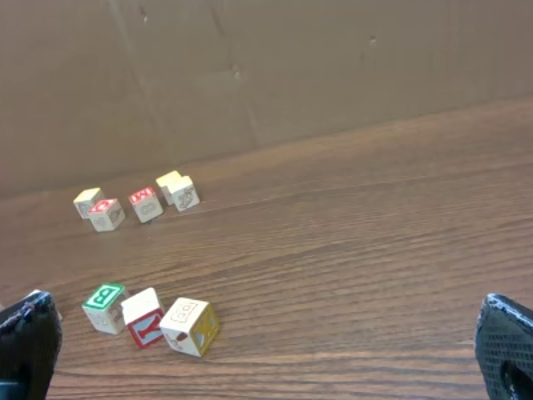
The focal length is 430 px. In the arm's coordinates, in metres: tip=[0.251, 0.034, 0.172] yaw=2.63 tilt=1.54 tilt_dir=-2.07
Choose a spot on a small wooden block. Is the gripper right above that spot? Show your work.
Small wooden block: pixel (140, 307)
Where the gripper would land: below the picture
Offset right in the picture ≈ -0.154 m
Offset up in the picture ≈ 0.195 m
Picture right, in the arm's axes = (cos(yaw), sin(yaw)) = (cos(2.63), sin(2.63)) = (-0.872, 0.490)
Picture up, in the arm's axes = (-sin(yaw), cos(yaw)) = (-0.490, -0.872)
Move = offset right × picture right + offset up × picture up = -0.154 × (-0.872, 0.490) + 0.195 × (-0.490, -0.872) = (0.039, -0.245) m
New position = tip + move = (0.251, 0.034) + (0.039, -0.245) = (0.290, -0.211) m
Length of the move = √(0.039² + (-0.245)²) = 0.248 m
Lined up (within 0.02 m)? 0.248 ≥ 0.02, so no
